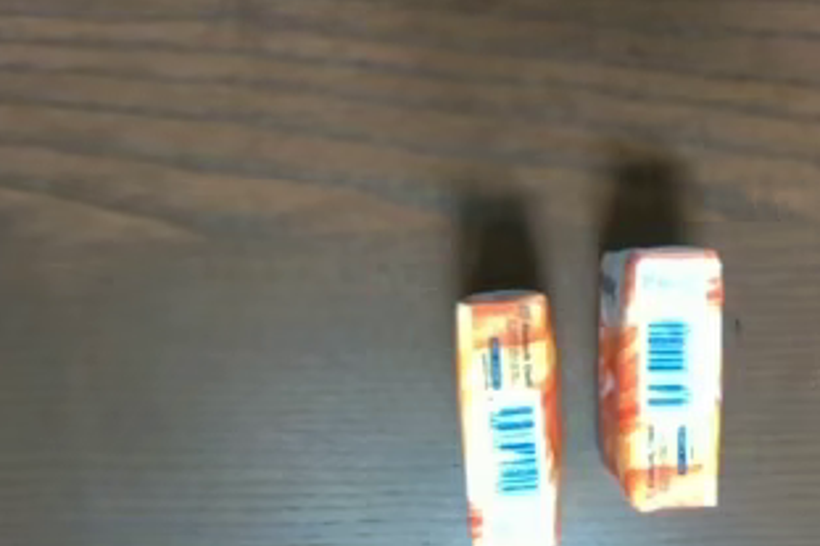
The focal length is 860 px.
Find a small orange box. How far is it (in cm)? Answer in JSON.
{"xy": [660, 280], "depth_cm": 23.8}
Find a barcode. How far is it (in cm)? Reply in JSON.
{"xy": [668, 333], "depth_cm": 23.9}
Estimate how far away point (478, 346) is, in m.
0.235
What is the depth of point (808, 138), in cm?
29.2
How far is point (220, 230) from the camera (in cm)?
27.9
